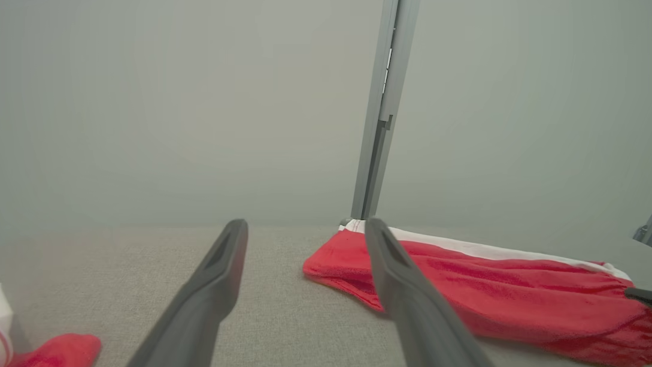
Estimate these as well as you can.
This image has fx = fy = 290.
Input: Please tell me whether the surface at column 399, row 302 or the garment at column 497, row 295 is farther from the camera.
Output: The garment at column 497, row 295 is further away.
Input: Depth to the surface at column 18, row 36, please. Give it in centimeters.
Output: Estimated at 48.2cm.
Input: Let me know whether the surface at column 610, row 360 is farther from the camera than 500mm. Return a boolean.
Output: false
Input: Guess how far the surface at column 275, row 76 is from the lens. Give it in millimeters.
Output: Around 601mm.
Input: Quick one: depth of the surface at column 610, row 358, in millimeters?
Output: Looks like 226mm.
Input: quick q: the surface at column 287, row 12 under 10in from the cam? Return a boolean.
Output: false
